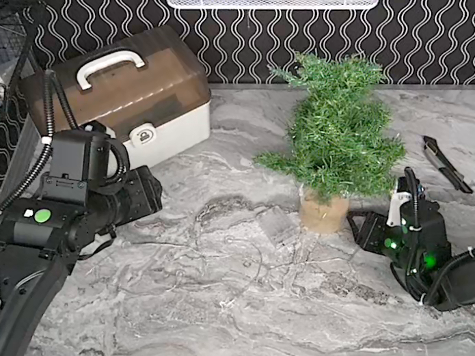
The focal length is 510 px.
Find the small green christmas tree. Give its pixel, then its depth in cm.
(342, 145), 76.1 cm
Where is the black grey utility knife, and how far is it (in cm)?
(434, 154), 108.7 cm
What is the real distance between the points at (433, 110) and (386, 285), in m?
0.461
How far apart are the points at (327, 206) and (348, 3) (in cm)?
37.8
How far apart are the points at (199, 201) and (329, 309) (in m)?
0.326
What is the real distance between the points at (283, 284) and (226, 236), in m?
0.144
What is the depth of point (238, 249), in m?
0.966
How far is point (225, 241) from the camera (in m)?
0.966
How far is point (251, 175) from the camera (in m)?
1.071
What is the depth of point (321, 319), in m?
0.882
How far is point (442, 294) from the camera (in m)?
0.725
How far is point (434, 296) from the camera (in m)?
0.732
